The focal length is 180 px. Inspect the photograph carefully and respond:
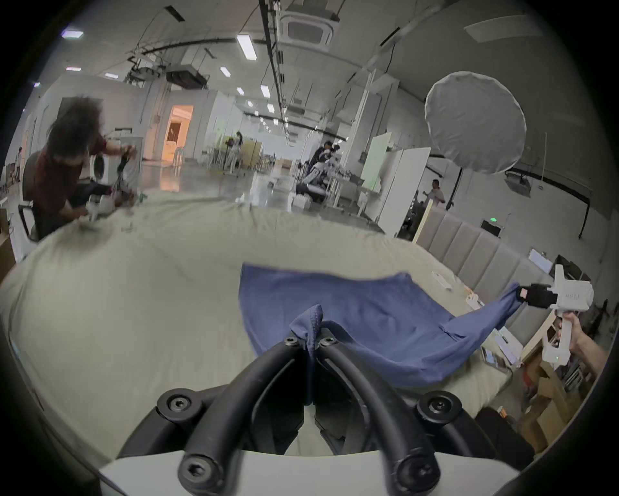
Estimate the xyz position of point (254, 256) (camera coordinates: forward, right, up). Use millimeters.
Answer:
(522, -162, -22)

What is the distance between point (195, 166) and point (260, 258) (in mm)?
6335

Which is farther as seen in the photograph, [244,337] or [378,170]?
[378,170]

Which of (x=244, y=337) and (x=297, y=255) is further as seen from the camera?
(x=297, y=255)

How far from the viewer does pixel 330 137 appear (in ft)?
21.13

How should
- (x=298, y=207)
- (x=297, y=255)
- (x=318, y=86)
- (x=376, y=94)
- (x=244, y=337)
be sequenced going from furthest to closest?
1. (x=318, y=86)
2. (x=376, y=94)
3. (x=298, y=207)
4. (x=297, y=255)
5. (x=244, y=337)

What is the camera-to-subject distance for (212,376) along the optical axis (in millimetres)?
197

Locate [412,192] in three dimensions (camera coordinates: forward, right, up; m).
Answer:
(2.609, 1.669, 0.921)

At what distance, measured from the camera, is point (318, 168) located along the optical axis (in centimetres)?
390.6

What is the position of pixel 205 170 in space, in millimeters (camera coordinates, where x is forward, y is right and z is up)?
(4654, -3131, 2356)

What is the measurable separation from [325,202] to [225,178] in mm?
2653

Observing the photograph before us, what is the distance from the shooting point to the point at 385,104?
4666 millimetres

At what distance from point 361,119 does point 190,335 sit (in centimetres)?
669.8

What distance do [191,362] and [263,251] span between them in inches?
15.71

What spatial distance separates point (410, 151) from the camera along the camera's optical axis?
2.79m

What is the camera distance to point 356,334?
1.144 feet

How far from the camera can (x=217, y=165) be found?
210.54 inches

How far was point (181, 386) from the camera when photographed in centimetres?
16.2

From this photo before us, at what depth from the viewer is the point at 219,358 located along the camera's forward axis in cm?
22.7

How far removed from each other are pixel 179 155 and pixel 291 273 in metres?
6.73

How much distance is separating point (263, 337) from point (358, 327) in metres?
0.21

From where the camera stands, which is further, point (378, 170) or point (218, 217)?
point (378, 170)

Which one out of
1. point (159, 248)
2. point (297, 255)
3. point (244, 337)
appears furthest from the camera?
point (297, 255)
